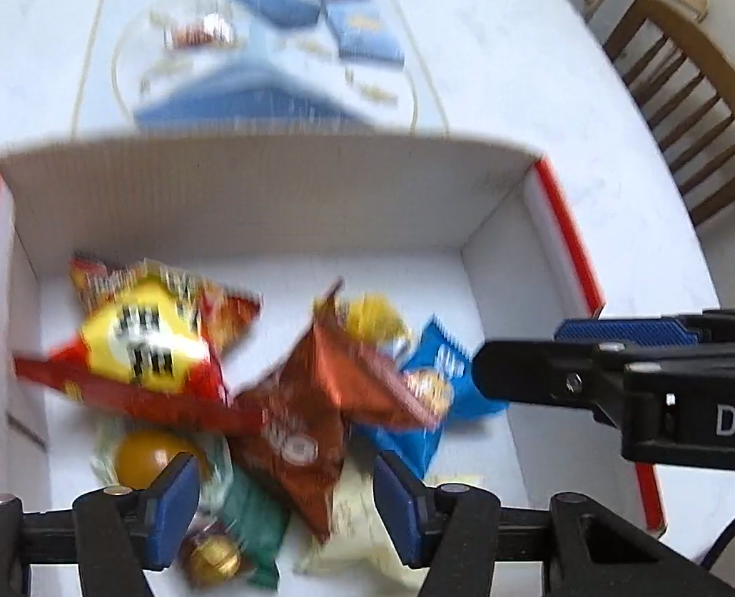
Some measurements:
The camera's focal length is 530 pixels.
Compute the depth of the cardboard box at (263, 196) in camera coordinates. A rough figure will do. -> The camera is 266 mm from the cardboard box at (263, 196).
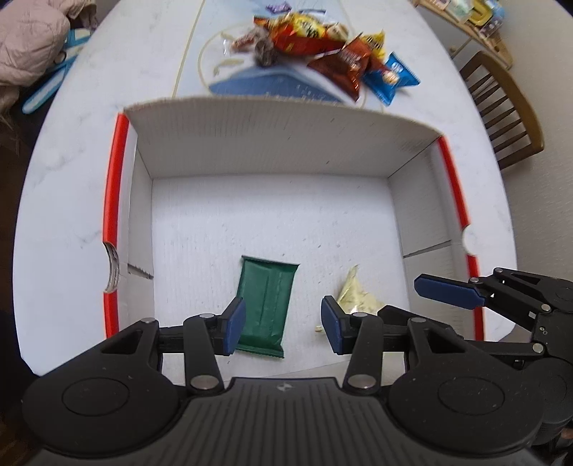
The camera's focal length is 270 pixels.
Compute the depth of point (203, 147) in camera coordinates. A rough figure will do. -> The camera is 213 mm from point (203, 147).
